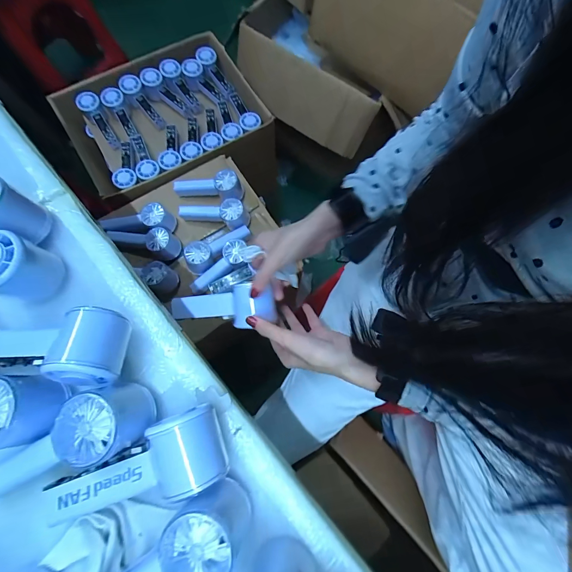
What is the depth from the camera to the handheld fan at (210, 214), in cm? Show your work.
Edges: (181, 218), (246, 209)
Real size across the view ≈ 14.6 cm
Size in the image = √((246 − 181)² + (218 − 209)²) = 66 px
Focal length ≈ 300 px
Depth = focal length × real size ÷ size in the image = 300 × 14.6 ÷ 66 = 66.4 cm
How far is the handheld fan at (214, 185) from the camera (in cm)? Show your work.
Edges: (173, 184), (241, 184)
Real size across the view ≈ 15.6 cm
Size in the image = 241 − 173 = 68 px
Depth = focal length × real size ÷ size in the image = 300 × 15.6 ÷ 68 = 68.8 cm
